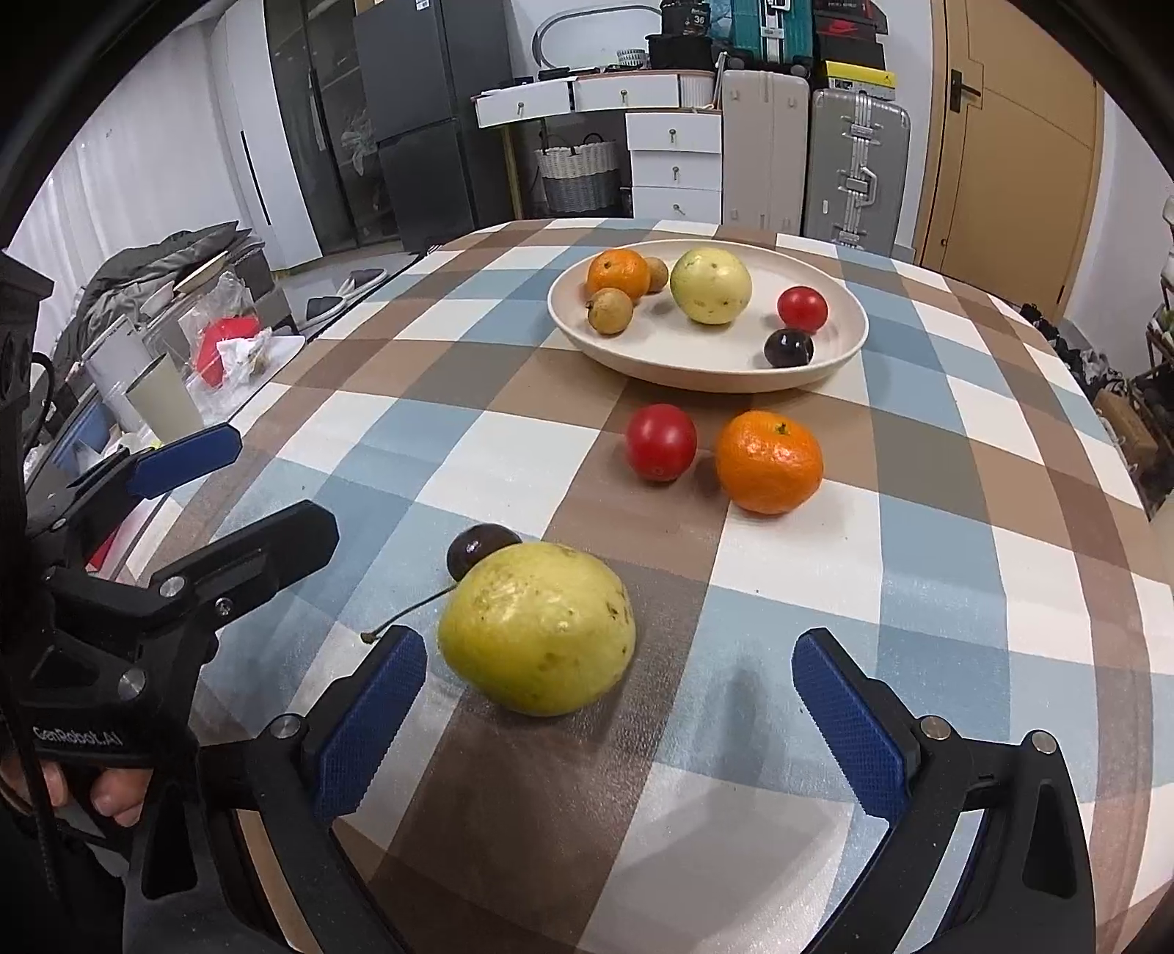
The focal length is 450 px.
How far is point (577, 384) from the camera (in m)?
0.24
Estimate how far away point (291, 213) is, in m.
1.93
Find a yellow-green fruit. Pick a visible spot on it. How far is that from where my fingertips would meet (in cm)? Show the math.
Where the fingertips would meet: at (611, 632), depth ≈ 12.9 cm
Yellow-green fruit: at (540, 624), depth ≈ 10.5 cm
Forward = object depth − fingertip depth = 10.5 − 12.9 = -2.4 cm
Right of the fingertips ≈ -1.7 cm
Down from the fingertips ≈ -0.9 cm
Straight-line distance = √(forward² + right² + down²) = √((-2.4)² + (-1.7)² + (-0.9)²) = 3.1 cm
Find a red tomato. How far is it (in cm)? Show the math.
Location: (662, 435)
Edges: (661, 404), (661, 481)
Apparent size = 481 − 404 = 77 px
Physical size ≈ 3.2 cm
Distance = focal length × physical size ÷ apparent size = 450 × 3.2 ÷ 77 = 18.7 cm
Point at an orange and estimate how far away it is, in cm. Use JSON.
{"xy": [768, 459], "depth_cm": 15.6}
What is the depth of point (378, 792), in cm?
11.5
